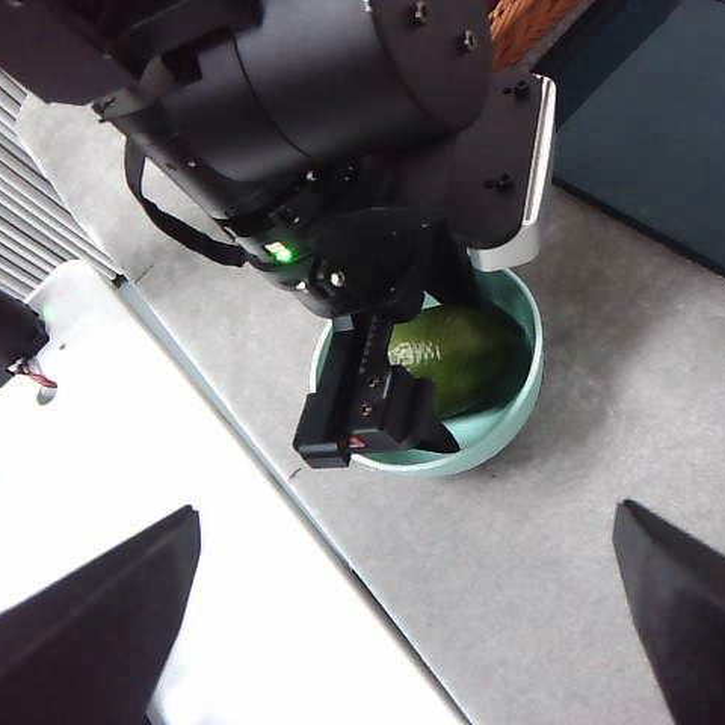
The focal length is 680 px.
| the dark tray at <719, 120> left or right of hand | right |
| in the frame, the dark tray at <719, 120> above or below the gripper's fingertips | above |
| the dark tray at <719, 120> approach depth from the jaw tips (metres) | 0.296 |
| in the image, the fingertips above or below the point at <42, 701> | above |
